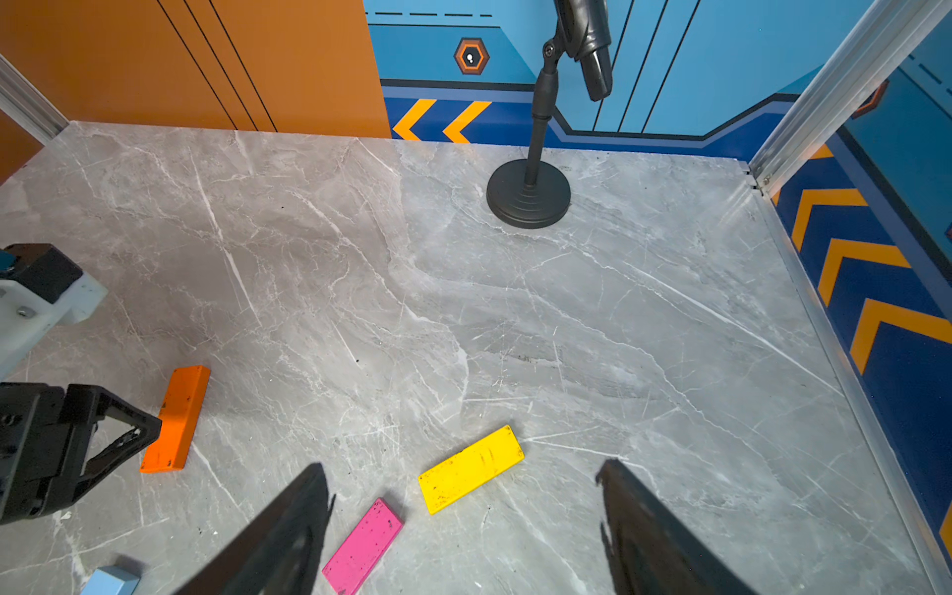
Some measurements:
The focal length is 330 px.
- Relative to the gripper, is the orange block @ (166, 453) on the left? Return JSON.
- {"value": true}
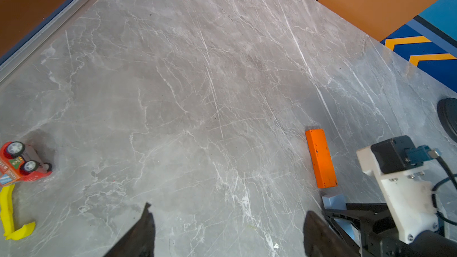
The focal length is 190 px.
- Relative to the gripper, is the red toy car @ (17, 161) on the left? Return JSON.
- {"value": true}
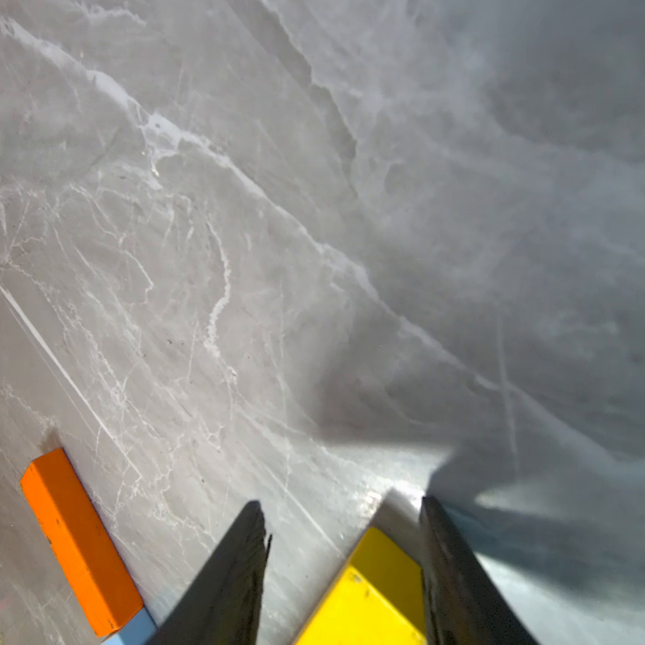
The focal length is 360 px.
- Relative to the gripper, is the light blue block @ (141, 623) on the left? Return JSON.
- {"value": true}
